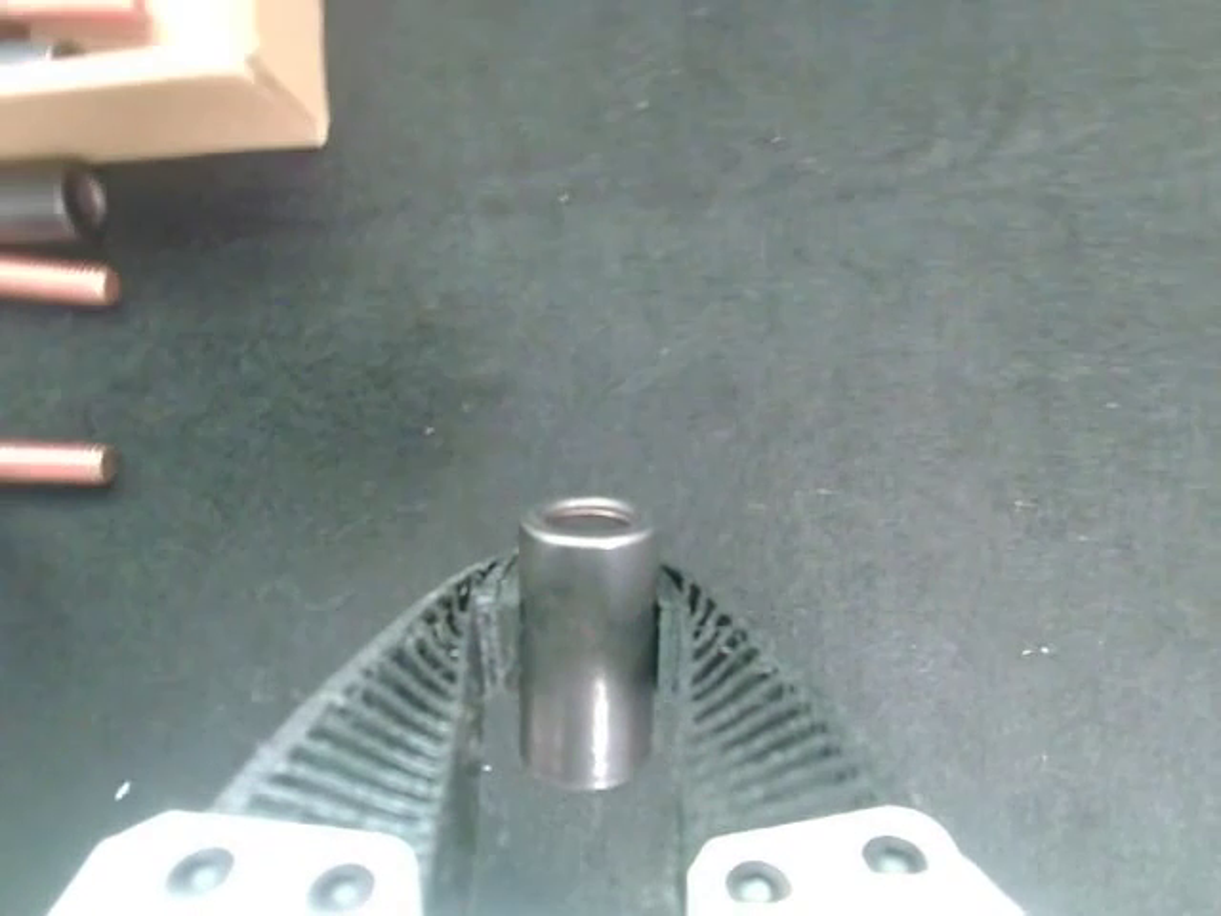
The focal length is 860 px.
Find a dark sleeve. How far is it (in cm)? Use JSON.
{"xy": [586, 661], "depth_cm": 11.7}
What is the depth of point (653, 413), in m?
0.203
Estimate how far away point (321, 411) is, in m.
0.206
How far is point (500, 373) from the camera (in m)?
0.204
